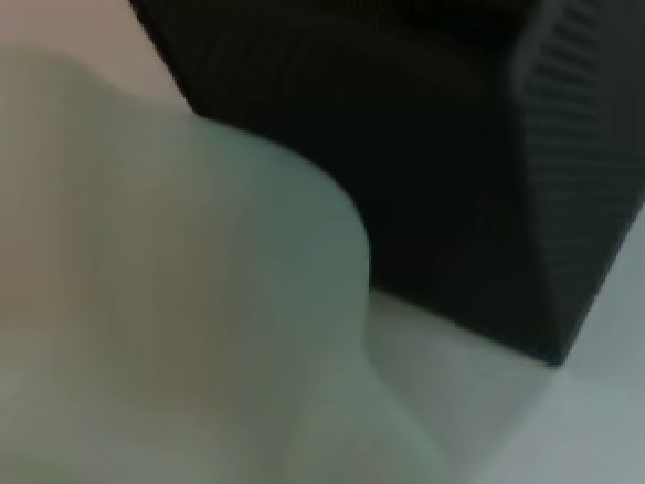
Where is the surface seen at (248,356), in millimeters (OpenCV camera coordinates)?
(-13, 21, 246)

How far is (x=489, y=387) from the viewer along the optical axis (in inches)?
10.53

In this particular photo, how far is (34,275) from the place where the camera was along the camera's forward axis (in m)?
0.276

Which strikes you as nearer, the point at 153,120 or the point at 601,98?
the point at 601,98

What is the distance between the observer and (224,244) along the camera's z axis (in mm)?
242

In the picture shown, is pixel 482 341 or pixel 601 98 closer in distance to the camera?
pixel 601 98

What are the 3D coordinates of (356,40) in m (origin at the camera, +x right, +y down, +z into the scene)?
(0.005, -0.027, 0.182)

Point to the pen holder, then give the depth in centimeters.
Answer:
[478,78], 17.4 centimeters

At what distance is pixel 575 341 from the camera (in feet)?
0.877

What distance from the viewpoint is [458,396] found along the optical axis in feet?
0.879

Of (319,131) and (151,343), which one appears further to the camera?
(151,343)

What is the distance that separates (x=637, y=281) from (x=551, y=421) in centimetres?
3.4

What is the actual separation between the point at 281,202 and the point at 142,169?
0.096 ft

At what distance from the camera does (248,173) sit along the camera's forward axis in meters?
0.236

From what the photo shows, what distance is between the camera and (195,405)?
0.266m

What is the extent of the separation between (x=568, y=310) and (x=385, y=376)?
43mm

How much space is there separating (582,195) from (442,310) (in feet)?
0.168

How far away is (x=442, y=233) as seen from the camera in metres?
0.232
